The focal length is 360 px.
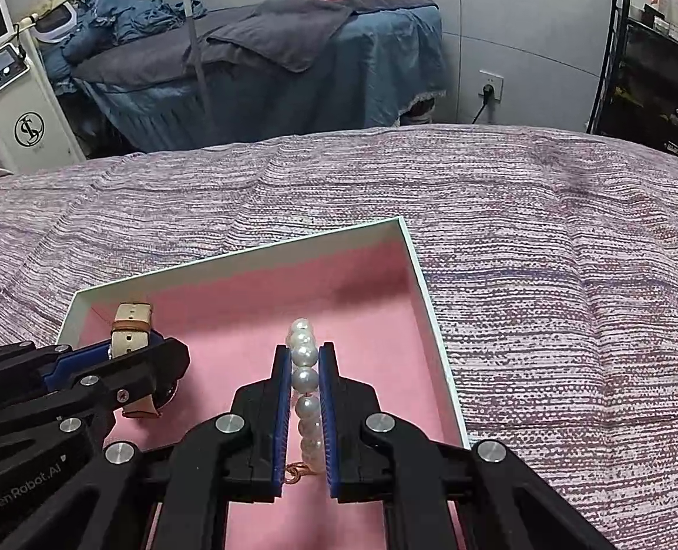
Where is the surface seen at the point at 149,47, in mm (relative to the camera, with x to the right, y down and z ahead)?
(-651, -804, 952)

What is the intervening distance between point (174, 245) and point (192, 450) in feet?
0.755

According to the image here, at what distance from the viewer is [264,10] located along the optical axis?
25.68 inches

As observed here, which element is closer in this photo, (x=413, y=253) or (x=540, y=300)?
(x=413, y=253)

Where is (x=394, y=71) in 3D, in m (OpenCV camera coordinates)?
(0.133, -0.450, 0.707)

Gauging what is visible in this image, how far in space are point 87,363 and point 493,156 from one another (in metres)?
0.296

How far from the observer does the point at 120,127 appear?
1.184 metres

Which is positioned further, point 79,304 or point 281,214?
point 281,214

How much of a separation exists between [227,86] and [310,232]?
0.615m

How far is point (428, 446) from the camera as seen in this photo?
6.6cm

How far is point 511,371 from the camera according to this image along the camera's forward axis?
0.153 m

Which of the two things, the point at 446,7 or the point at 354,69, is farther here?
the point at 446,7

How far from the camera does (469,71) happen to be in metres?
1.027

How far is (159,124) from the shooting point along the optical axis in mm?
992

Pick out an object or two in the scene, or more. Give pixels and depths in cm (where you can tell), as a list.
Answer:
- bedspread (572, 289): 17.1 cm
- pearl bracelet (305, 377)
- white machine (2, 101)
- blue massage bed (278, 101): 69.1 cm

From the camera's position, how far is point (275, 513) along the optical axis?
0.436 ft

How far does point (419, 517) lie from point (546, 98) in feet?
4.093

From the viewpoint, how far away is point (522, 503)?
5.1cm
